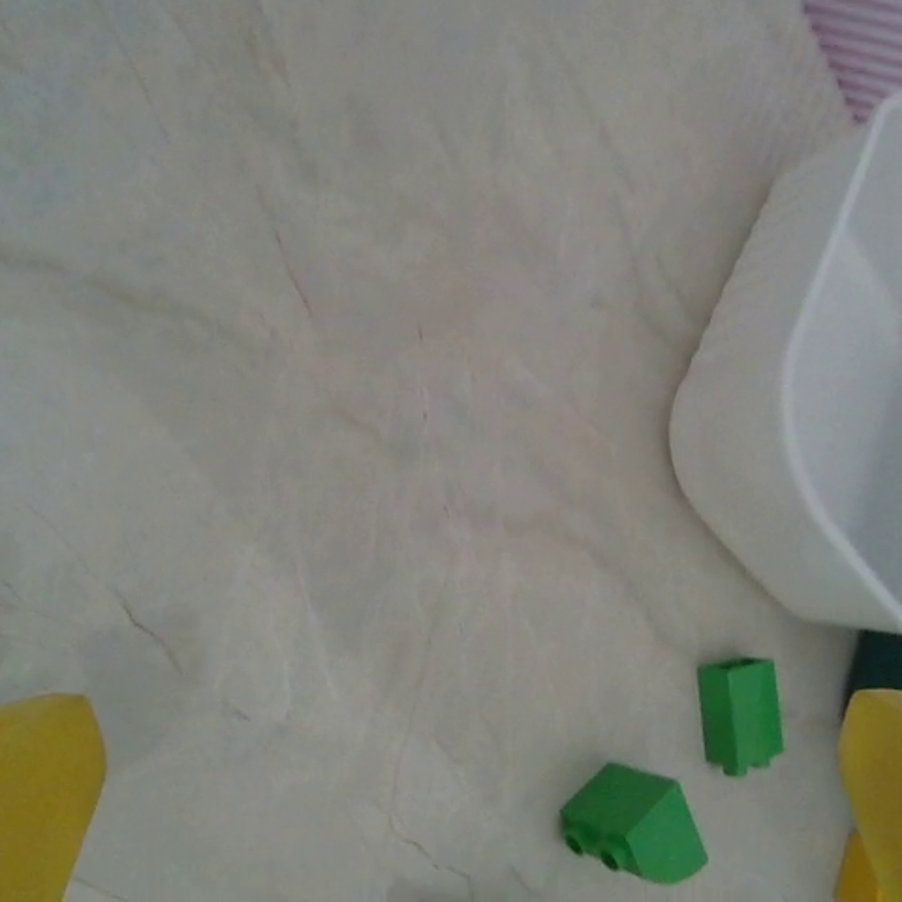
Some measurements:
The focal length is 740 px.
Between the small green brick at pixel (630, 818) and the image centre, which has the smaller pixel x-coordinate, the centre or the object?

the centre

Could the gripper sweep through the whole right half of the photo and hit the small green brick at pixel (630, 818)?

yes

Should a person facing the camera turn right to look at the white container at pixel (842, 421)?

no

